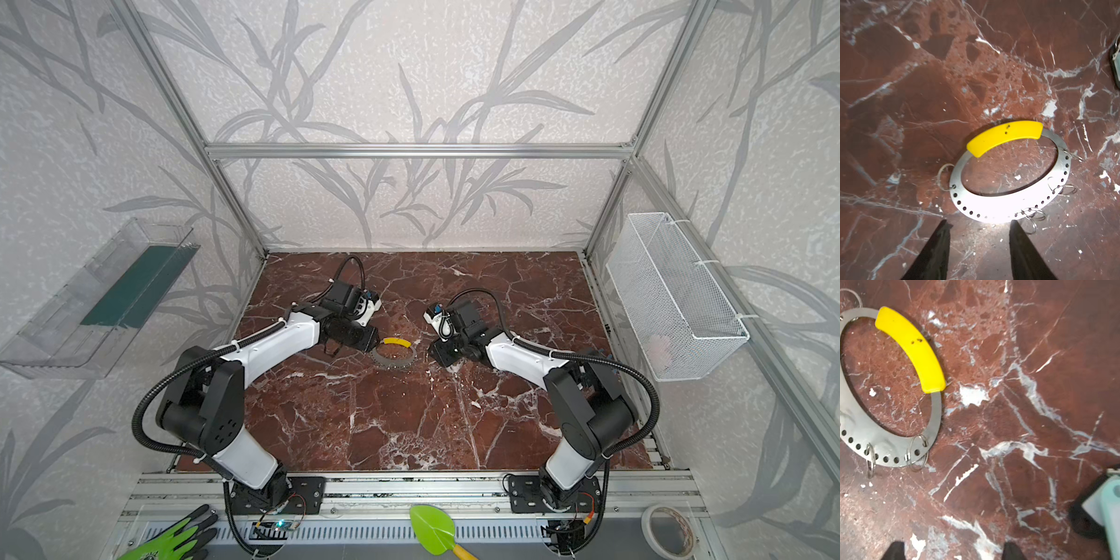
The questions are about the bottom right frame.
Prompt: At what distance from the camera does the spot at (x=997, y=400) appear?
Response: 170 mm.

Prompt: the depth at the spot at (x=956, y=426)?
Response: 170 mm.

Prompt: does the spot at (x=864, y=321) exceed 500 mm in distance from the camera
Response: No.

